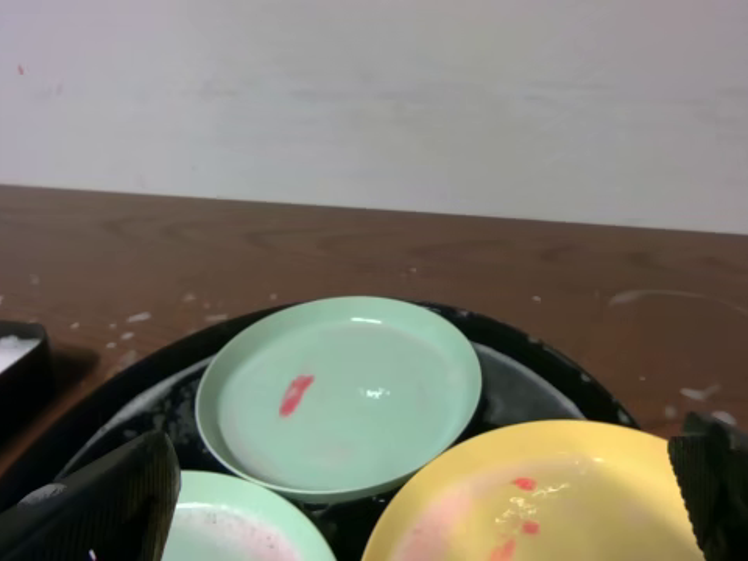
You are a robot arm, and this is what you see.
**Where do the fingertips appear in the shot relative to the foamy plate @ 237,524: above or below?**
Above.

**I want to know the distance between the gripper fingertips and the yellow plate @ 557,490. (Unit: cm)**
20.9 cm.

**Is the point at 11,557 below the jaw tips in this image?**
Yes.

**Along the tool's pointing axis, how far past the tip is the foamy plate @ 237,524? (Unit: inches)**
4.4 in.

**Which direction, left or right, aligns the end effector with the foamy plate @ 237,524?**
Left.

